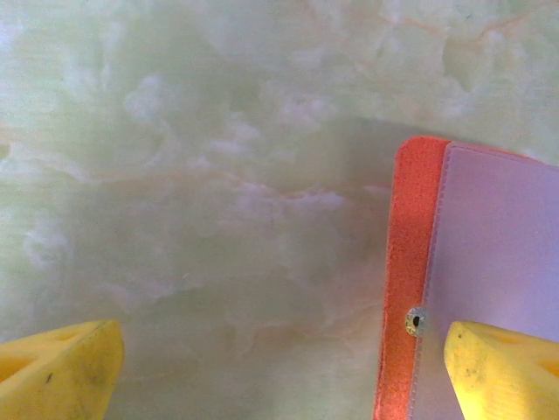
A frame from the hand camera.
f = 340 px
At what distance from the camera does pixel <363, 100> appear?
0.118 m.

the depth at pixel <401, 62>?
0.122 m.

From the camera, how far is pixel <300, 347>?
0.109 m.

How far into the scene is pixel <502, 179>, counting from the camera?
0.113 m.

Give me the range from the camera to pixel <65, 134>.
0.103 m.

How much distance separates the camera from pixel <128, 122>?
0.106 m.

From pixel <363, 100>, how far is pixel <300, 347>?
0.085 m.

